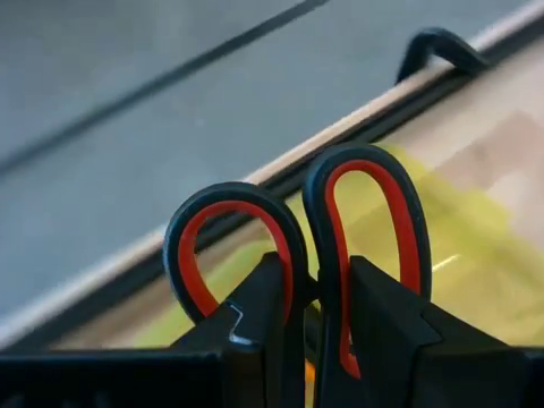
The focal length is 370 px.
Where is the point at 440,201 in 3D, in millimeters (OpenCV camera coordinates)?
(150, -3, 322)

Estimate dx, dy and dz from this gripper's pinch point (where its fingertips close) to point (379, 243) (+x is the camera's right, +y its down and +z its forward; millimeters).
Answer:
(78, 13, 200)

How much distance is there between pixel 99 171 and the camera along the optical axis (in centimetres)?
135.8

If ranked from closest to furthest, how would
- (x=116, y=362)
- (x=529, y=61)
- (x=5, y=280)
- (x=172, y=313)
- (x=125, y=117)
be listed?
1. (x=116, y=362)
2. (x=172, y=313)
3. (x=529, y=61)
4. (x=5, y=280)
5. (x=125, y=117)

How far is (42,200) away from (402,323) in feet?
4.952

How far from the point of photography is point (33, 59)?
163.9cm

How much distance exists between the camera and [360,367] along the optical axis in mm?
88

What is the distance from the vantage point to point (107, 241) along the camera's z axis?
4.042 feet

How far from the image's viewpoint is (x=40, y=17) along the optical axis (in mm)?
1764

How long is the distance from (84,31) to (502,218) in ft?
6.312

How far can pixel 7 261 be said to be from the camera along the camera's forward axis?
122.6 cm

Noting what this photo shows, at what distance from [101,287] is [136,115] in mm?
1295

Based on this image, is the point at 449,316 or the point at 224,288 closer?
the point at 449,316

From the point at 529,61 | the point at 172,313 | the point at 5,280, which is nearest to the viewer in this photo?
the point at 172,313

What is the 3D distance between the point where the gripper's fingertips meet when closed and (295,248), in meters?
0.018

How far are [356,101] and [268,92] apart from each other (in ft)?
1.157

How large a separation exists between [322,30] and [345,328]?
1.732 metres

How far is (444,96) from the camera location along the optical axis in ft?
1.212

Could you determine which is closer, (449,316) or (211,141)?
(449,316)

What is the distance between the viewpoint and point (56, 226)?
1.271 metres

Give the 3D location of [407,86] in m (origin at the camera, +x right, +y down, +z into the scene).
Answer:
(0.139, -0.120, 0.372)

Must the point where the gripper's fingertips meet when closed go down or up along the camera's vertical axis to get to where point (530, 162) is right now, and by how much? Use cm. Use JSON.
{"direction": "up", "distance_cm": 5.9}

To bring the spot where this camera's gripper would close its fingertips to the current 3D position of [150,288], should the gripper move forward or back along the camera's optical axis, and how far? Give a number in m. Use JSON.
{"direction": "forward", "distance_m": 0.198}

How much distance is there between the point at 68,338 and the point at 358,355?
0.932 feet

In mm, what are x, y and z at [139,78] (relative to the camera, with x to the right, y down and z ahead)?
(-549, -521, 1541)

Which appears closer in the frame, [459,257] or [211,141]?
[459,257]

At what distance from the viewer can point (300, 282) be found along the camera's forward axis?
9.5 cm
